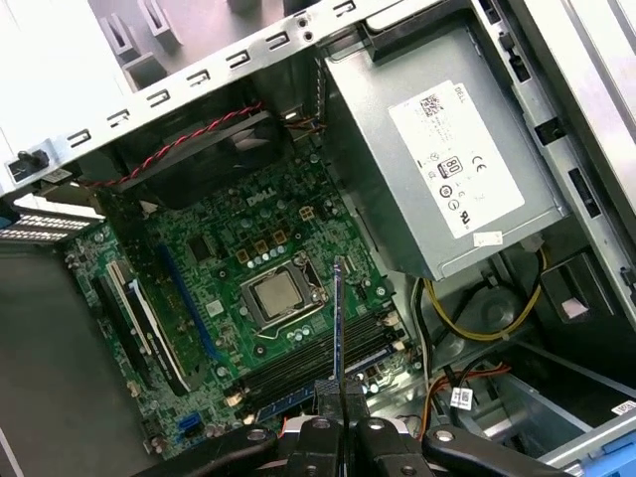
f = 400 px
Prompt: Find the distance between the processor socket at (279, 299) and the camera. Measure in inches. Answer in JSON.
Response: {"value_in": 13.5}

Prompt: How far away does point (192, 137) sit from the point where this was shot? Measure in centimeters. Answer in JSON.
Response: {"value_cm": 20.5}

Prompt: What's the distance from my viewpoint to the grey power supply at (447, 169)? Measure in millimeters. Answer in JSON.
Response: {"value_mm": 209}

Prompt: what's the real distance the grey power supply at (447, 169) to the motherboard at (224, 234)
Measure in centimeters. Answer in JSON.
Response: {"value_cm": 20.9}

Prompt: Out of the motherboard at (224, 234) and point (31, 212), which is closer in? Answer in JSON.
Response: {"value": "point (31, 212)"}

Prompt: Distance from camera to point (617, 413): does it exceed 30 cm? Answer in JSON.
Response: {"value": false}

